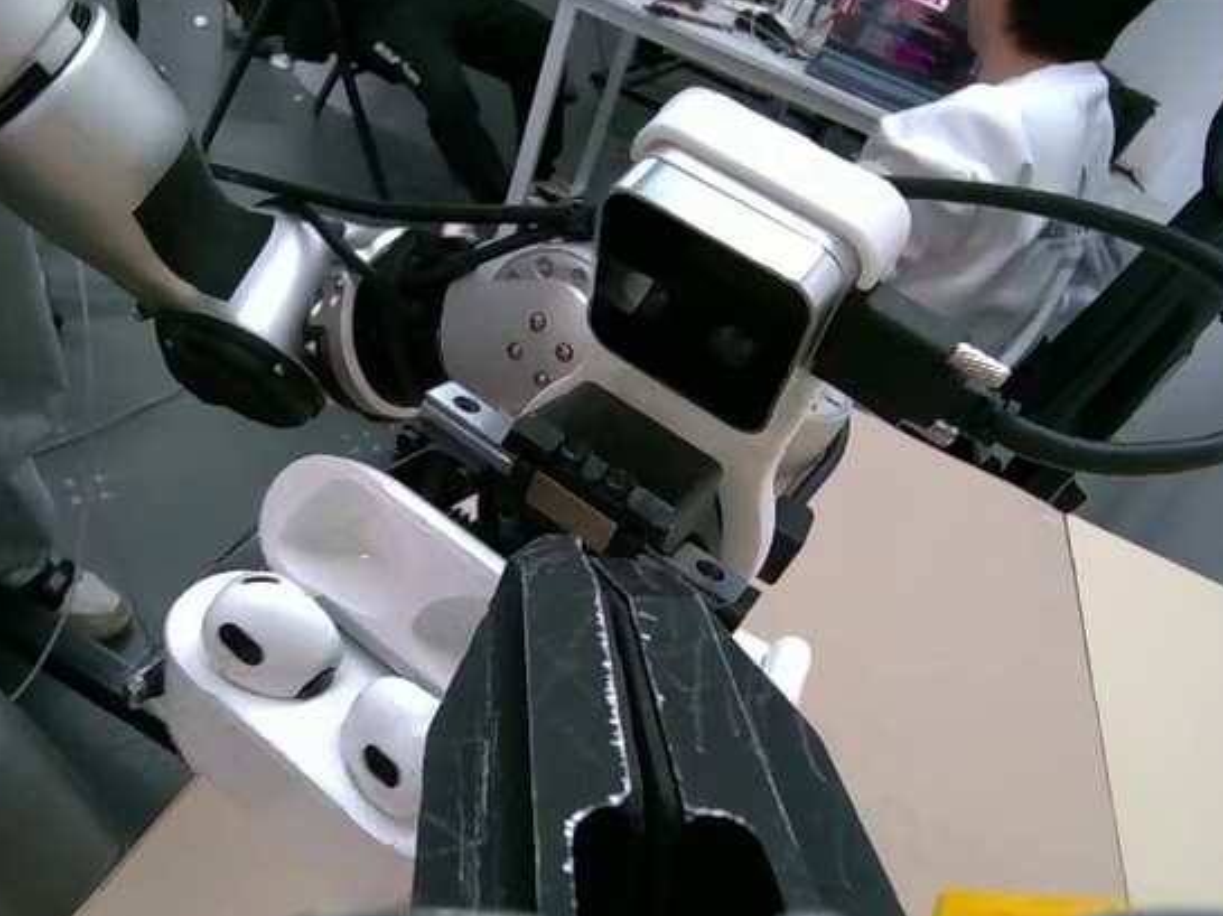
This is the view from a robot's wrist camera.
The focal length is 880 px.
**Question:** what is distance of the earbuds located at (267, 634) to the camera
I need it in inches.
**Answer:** 5.0 inches

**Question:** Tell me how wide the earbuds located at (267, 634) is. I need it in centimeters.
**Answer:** 2.1 centimeters

